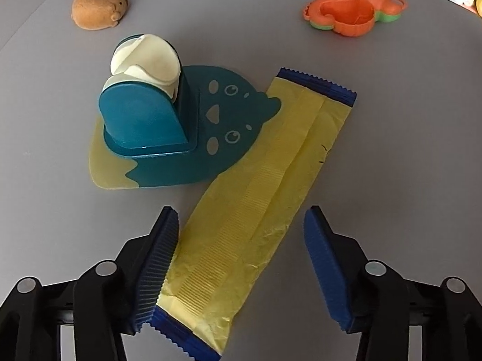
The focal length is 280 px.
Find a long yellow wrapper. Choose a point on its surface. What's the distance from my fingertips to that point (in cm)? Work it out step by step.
Where the fingertips would meet: at (242, 224), depth ≈ 13.1 cm
Long yellow wrapper: at (242, 217), depth ≈ 11.3 cm
Ahead = object depth − fingertip depth = 11.3 − 13.1 = -1.8 cm
Right of the fingertips ≈ 0.0 cm
Down from the fingertips ≈ -0.8 cm
Distance = √(ahead² + right² + down²) = √((-1.8)² + 0.0² + (-0.8)²) = 2.0 cm
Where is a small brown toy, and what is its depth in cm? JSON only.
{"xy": [97, 9], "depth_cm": 17.4}
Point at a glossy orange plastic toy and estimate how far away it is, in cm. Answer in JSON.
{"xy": [350, 12], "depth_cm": 17.1}
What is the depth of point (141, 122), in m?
0.122
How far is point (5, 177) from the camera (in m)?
0.137
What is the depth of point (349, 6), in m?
0.170
